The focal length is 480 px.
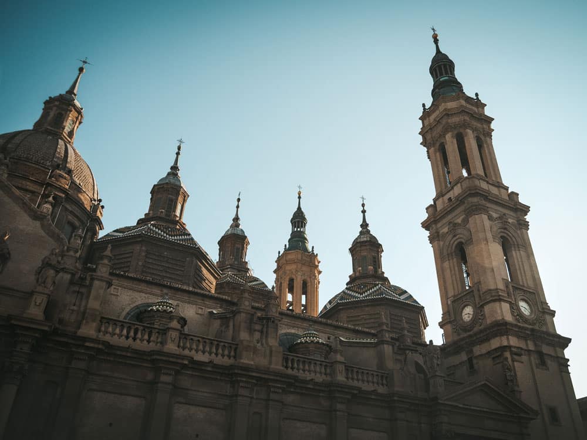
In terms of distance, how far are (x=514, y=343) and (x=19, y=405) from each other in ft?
81.8

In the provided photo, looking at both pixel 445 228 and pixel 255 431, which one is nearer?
pixel 255 431

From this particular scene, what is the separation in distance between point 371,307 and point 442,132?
15357 millimetres

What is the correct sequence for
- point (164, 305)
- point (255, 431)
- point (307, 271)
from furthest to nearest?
point (307, 271), point (164, 305), point (255, 431)

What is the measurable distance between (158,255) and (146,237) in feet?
4.39

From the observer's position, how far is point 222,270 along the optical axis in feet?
147

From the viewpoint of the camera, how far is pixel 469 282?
111 feet

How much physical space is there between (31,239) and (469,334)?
81.1 feet

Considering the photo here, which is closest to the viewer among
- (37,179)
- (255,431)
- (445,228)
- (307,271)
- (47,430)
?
(47,430)

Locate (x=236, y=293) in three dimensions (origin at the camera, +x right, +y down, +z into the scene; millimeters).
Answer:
(-4406, 5671, 37281)

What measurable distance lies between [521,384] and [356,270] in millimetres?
17503

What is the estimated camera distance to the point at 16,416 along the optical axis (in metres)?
14.4

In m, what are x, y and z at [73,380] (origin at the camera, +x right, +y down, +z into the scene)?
(-7.04, 5.13, 15.46)

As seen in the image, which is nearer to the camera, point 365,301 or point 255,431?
point 255,431

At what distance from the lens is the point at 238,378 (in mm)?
17688

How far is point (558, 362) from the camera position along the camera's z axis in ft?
95.1

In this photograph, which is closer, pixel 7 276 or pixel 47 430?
pixel 47 430

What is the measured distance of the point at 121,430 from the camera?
1550cm

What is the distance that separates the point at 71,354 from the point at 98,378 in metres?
1.20

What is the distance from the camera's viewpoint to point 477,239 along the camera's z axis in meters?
32.2

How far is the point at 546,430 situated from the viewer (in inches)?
1008

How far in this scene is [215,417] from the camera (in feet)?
56.0

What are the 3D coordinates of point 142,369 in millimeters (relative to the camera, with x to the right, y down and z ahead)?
(-5208, 5168, 16688)
